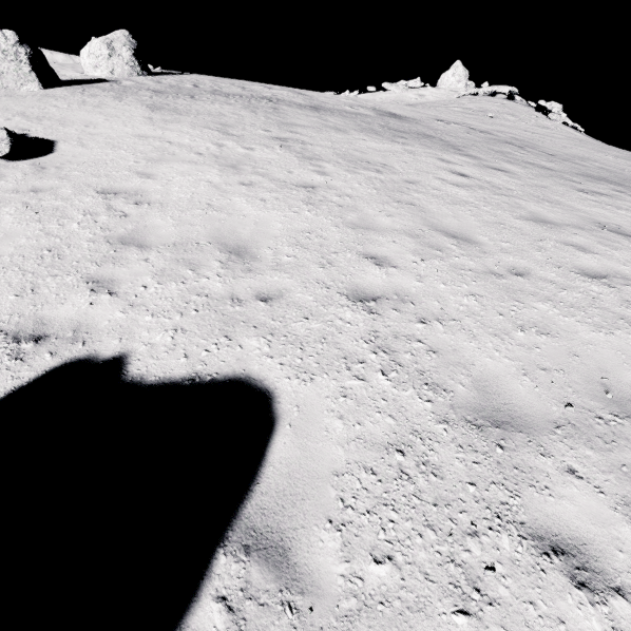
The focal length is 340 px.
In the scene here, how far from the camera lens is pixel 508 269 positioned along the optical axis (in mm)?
5701

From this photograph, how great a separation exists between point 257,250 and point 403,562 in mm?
4539

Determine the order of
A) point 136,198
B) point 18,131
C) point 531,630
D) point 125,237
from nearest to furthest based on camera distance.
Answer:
point 531,630 → point 125,237 → point 136,198 → point 18,131

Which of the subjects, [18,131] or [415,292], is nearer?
[415,292]

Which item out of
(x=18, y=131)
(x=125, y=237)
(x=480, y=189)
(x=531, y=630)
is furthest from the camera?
(x=18, y=131)

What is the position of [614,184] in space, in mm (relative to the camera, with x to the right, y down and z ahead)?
(9830, -4325, 11286)

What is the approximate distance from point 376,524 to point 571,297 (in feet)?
15.4

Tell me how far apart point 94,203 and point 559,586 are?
8375 mm

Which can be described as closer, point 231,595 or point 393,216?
point 231,595

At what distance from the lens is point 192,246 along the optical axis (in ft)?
18.3

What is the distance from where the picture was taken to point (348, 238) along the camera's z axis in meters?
6.07

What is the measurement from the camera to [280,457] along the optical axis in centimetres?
300

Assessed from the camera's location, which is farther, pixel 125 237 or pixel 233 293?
pixel 125 237

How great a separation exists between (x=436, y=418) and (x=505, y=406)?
81 centimetres

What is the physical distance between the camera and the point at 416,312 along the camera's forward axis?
4.63m

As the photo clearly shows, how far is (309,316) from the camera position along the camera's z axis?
4.44 metres

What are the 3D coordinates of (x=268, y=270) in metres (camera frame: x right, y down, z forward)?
(-0.73, -0.69, 5.17)

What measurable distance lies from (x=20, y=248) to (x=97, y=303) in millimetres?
2143

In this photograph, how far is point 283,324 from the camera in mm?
4290

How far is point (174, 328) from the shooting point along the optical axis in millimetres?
4112

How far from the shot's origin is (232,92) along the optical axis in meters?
17.1

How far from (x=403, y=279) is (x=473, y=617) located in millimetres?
3942

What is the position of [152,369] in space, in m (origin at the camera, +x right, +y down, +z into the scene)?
(-1.77, 0.59, 3.62)
